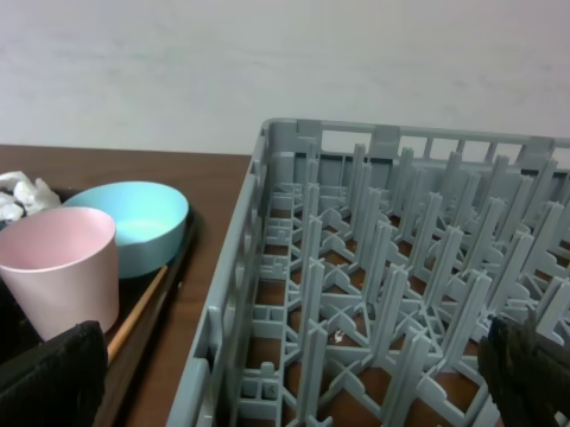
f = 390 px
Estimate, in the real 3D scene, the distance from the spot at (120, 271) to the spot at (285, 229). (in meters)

Looks like 0.169m.

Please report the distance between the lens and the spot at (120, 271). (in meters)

I'd estimate 0.327m.

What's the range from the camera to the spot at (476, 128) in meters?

It's roughly 0.595m from the lens.

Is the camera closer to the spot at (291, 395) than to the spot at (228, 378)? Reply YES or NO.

NO.

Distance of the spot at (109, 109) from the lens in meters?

Its depth is about 0.577m.

